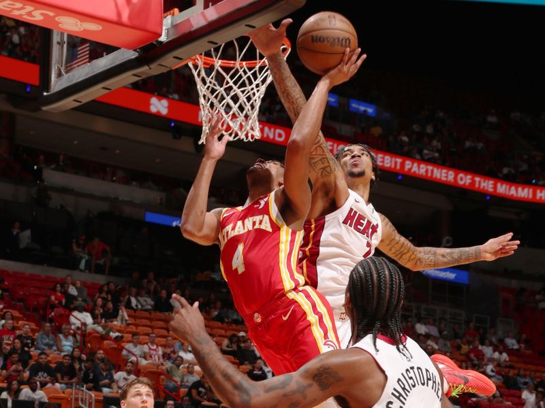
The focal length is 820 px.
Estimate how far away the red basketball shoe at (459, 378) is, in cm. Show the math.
Edges: (430, 357), (496, 390)
True span across the view: about 44.2 cm
Span in pixels = sqrt((496 - 430)^2 + (390 - 357)^2) = 74 px
Distance = focal length * true span / span in pixels = 820 * 44.2 / 74 = 489.8 cm
